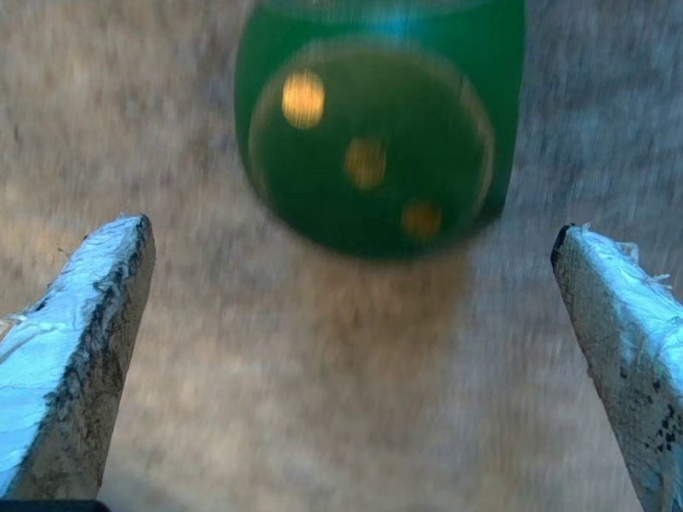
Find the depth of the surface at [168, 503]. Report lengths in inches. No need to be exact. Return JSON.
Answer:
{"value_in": 12}
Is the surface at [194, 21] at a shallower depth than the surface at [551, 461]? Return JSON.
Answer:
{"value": true}
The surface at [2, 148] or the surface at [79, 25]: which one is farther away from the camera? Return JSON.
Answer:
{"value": "surface at [2, 148]"}
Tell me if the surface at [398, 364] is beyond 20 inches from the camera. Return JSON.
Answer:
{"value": false}
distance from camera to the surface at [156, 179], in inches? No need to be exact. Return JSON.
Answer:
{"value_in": 7}
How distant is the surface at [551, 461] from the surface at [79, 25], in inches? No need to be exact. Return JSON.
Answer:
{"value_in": 8}
